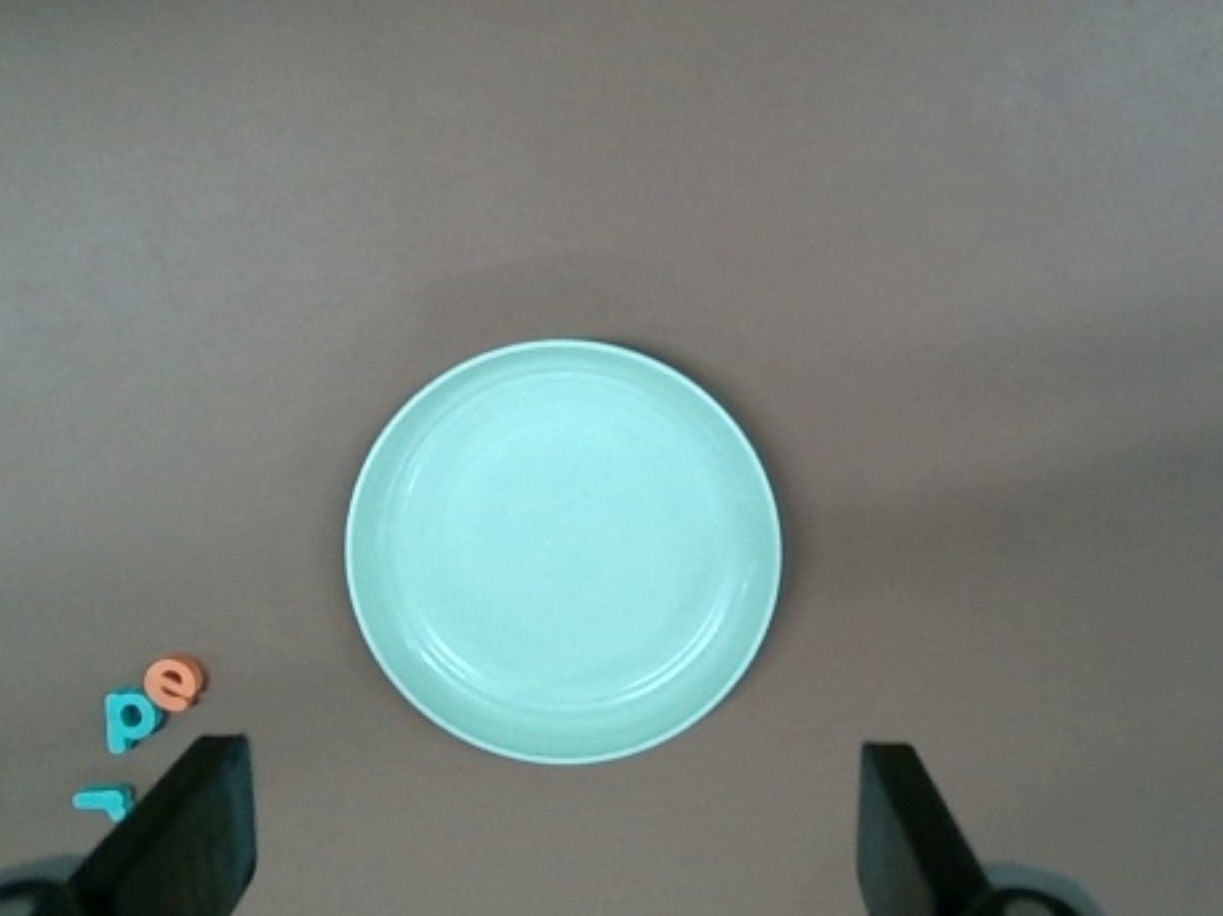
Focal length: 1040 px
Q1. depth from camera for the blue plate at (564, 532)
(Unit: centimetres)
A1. It's about 49.1 centimetres away.

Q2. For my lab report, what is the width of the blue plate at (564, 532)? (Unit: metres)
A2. Probably around 0.199 metres.

